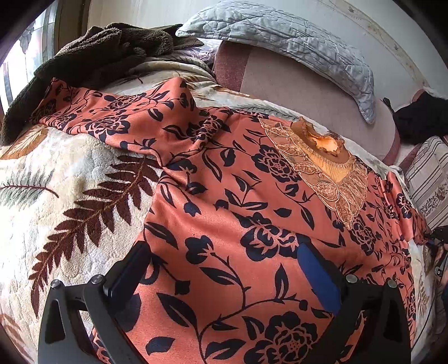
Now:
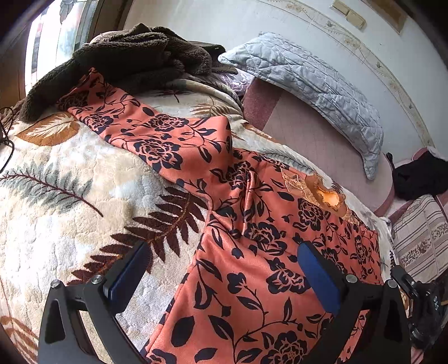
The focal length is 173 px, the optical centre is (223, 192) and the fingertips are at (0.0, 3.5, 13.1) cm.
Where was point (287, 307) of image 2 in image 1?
[279, 278]
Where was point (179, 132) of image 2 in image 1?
[135, 105]
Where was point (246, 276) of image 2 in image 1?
[213, 240]
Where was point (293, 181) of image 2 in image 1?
[276, 129]
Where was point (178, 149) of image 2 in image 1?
[127, 116]
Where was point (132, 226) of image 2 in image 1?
[81, 200]
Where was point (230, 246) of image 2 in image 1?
[182, 201]
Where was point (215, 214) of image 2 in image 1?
[167, 170]
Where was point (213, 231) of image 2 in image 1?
[162, 188]
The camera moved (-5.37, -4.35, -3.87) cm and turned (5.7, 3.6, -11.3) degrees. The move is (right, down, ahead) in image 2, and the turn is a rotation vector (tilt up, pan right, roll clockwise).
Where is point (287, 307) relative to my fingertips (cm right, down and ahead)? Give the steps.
Match in image 1: (279, 278)
Lens distortion: too large to triangulate
Estimated depth ≈ 16.8 cm
Right of the camera ≈ 7.9 cm
Down from the camera ≈ 14.1 cm
From the fingertips = (right, down, depth) - fingertips = (7.9, 14.1, 16.8) - (0.0, 3.5, 13.1) = (7.9, 10.6, 3.7) cm
Between the fingers? no
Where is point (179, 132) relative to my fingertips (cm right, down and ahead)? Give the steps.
Match in image 1: (135, 105)
Lens distortion: too large to triangulate
Estimated depth ≈ 26.8 cm
Right of the camera ≈ -7.3 cm
Down from the camera ≈ -10.0 cm
From the fingertips = (right, down, depth) - fingertips = (-7.3, -10.0, 26.8) - (0.0, 3.5, 13.1) = (-7.3, -13.5, 13.7) cm
Between the fingers? no
